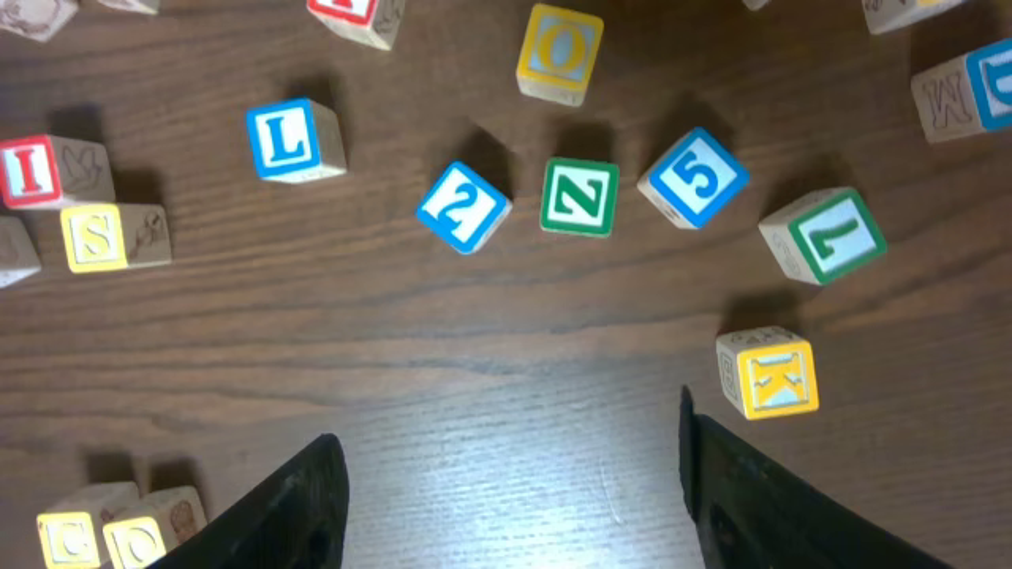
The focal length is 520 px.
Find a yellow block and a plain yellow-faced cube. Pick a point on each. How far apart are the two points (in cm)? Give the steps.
Yellow block: pixel (92, 223), depth ≈ 23.6 cm
Plain yellow-faced cube: pixel (71, 522), depth ≈ 25.6 cm
Gap in the image plane ≈ 15.1 cm
Depth gap = 25.6 - 23.6 = 2.0 cm
Total distance = sqrt(gap in the image plane^2 + depth gap^2) = sqrt(15.1^2 + 2.0^2) = 15.2 cm
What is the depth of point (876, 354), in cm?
23.7
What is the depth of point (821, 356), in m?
0.240
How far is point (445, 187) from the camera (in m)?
0.218
